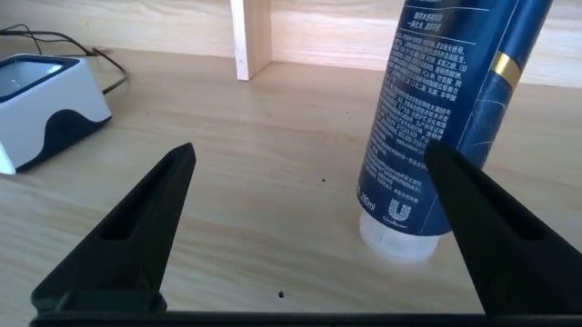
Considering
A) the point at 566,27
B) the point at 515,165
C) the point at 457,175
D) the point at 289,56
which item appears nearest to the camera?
the point at 457,175

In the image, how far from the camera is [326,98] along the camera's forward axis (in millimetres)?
386

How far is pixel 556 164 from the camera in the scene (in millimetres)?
266

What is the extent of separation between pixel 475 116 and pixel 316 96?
27.9 centimetres

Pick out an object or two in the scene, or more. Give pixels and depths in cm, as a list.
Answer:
- tube [446, 127]: 12.9 cm

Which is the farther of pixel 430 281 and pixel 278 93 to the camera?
pixel 278 93

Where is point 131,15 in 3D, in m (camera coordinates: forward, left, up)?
(0.547, 0.295, 0.278)

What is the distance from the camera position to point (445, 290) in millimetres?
166

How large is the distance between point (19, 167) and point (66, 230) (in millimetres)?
94

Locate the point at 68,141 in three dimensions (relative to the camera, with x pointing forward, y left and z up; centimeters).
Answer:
(28.5, 21.3, 2.3)

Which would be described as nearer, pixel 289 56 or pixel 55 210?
pixel 55 210

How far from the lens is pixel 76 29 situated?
1.976 ft

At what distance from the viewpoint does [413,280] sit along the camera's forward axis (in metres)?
0.171

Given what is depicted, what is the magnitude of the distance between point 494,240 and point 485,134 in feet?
0.223

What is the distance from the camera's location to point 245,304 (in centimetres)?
16.0

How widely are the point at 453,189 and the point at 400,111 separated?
0.050 metres

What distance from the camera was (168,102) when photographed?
379 millimetres

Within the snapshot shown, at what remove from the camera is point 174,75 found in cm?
46.7
